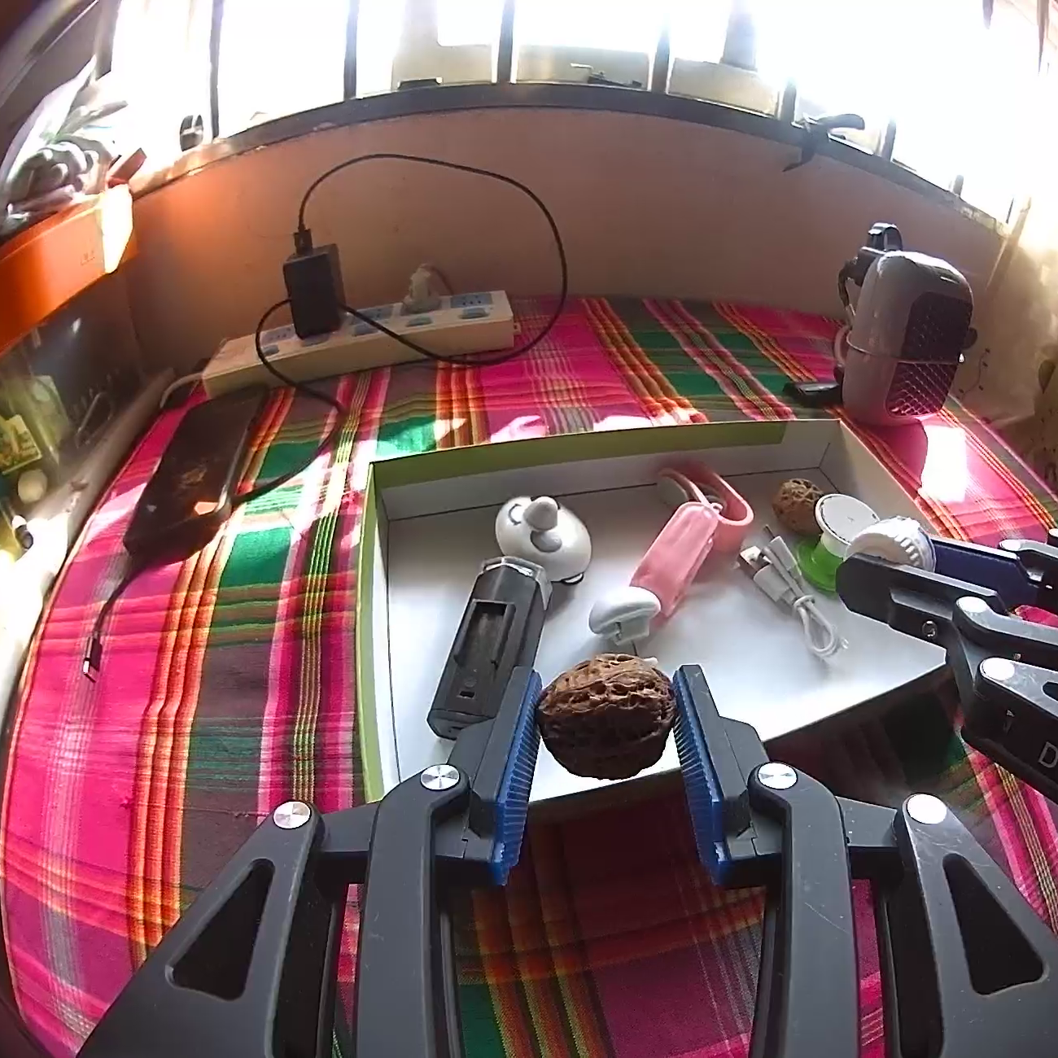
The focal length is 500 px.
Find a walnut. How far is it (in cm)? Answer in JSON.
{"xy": [606, 714], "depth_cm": 10.2}
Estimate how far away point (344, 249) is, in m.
0.35
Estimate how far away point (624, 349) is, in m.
0.37
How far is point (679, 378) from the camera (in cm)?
34.3
